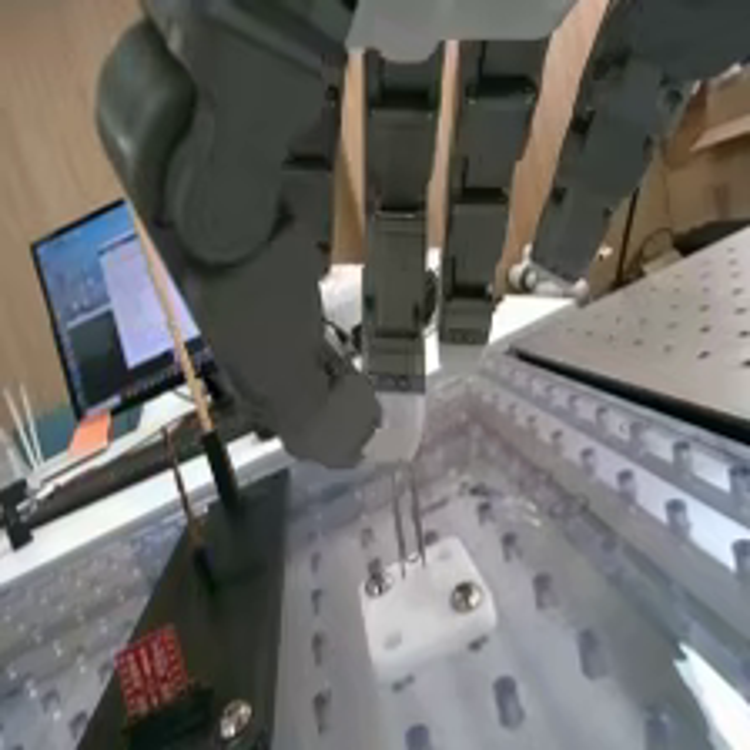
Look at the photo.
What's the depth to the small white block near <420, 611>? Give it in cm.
Somewhere near 14.7 centimetres.
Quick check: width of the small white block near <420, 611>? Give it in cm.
3.9 centimetres, roughly.
